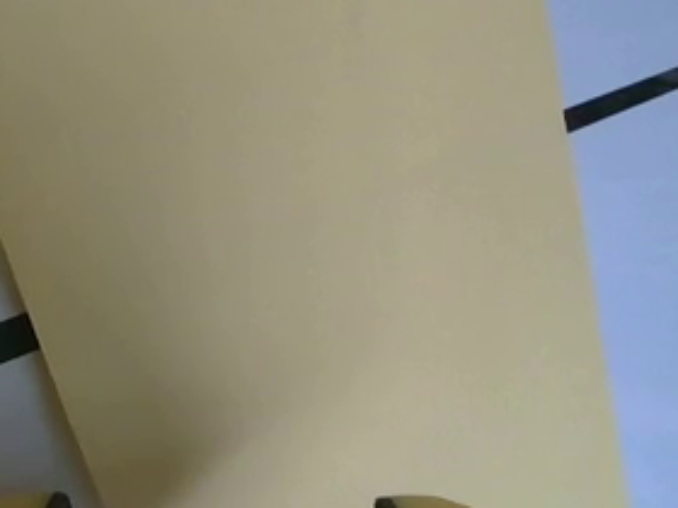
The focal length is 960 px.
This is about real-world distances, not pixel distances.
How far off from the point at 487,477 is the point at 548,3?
2.83 inches

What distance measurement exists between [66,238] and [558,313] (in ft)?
0.301

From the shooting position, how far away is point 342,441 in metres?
0.125

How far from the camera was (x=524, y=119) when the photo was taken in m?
0.146

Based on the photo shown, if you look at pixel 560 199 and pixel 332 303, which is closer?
pixel 332 303

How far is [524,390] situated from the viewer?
6.10 inches

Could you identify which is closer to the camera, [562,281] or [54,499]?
[54,499]

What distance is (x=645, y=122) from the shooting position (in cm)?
17.3

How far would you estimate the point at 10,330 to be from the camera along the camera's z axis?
0.291 feet

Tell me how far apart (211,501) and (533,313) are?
0.066 metres

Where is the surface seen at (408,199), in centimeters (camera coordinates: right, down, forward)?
(0.9, -0.7, 12.9)

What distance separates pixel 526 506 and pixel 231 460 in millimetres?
65

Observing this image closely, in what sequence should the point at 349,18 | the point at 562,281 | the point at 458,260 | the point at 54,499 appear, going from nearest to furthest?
the point at 54,499
the point at 349,18
the point at 458,260
the point at 562,281

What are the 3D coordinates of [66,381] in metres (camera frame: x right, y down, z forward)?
(-0.027, 0.013, 0.094)

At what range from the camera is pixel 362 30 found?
11.9cm

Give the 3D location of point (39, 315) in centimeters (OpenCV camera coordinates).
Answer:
(-2.9, 0.6, 9.1)

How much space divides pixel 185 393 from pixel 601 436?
0.309 feet

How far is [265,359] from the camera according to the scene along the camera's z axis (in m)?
0.114

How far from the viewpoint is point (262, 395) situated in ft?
0.374

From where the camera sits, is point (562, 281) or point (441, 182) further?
point (562, 281)

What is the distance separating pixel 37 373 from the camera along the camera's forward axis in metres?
0.092

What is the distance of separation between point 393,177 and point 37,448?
58mm

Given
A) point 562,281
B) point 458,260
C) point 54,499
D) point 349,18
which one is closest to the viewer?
point 54,499
